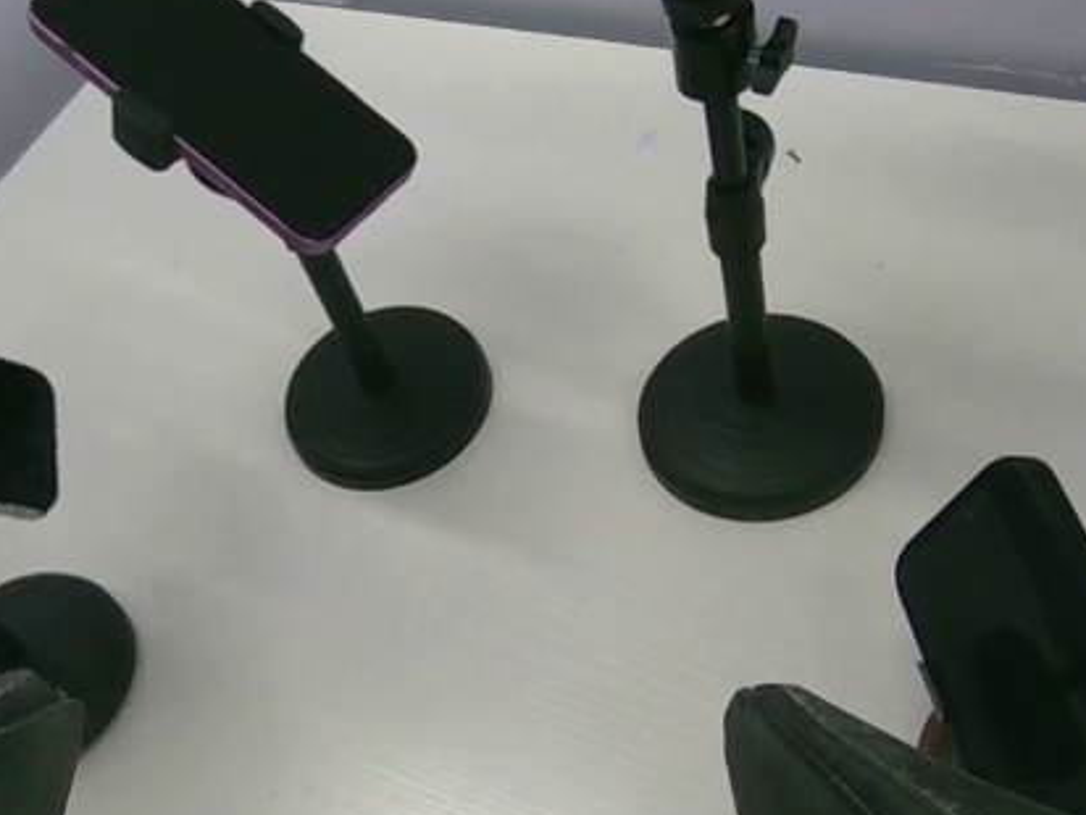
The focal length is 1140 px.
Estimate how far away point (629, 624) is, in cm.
50.9
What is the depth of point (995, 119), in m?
0.591
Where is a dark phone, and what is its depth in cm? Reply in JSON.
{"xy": [1055, 711], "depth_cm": 34.8}
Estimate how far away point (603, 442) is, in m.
0.561
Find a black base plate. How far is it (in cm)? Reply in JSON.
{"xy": [755, 461], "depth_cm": 51.4}
